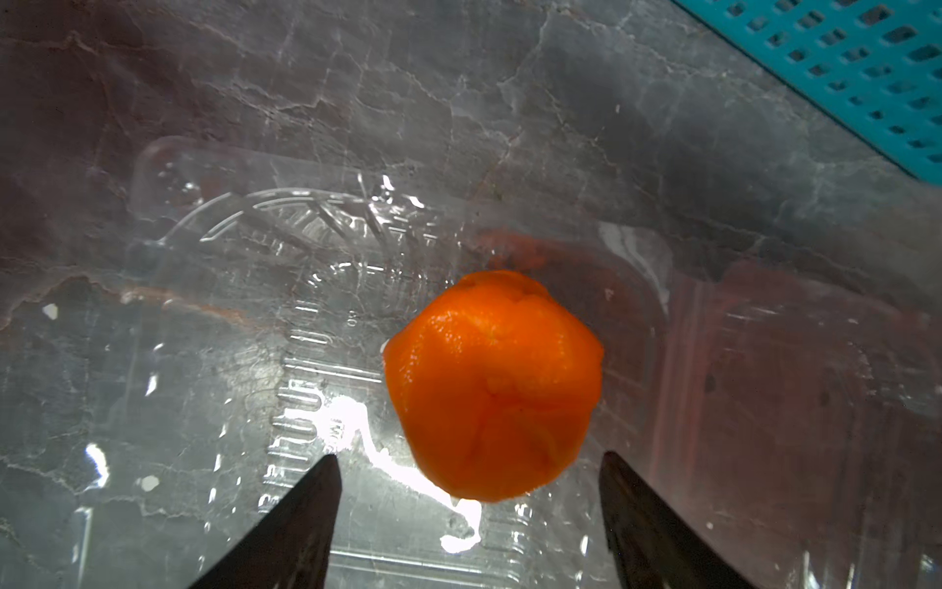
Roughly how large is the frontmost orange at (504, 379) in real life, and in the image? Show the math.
Actual size ~ 6.6 cm
Opposite edges: (416, 460), (574, 316)
Size in the image = sqrt((574 - 416)**2 + (460 - 316)**2) = 214 px
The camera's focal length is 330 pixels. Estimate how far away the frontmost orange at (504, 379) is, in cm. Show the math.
Distance = focal length * actual size / size in the image = 330 * 6.6 / 214 = 10.2 cm
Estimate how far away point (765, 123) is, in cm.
15.9
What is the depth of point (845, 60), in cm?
12.8
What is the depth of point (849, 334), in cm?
16.1
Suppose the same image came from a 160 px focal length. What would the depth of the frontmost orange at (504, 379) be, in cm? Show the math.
Distance = focal length * actual size / size in the image = 160 * 6.6 / 214 = 4.9 cm
